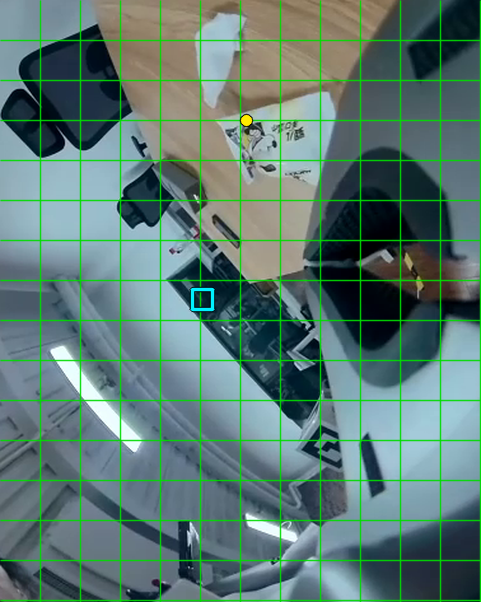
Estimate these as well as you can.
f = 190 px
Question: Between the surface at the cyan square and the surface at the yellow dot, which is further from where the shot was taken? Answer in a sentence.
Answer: Of the surface at the yellow dot and the surface at the cyan square, the one with the larger depth is the surface at the cyan square.

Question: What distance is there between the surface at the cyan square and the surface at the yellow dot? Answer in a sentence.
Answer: The surface at the cyan square and the surface at the yellow dot sit about 2.97 meters from each other.

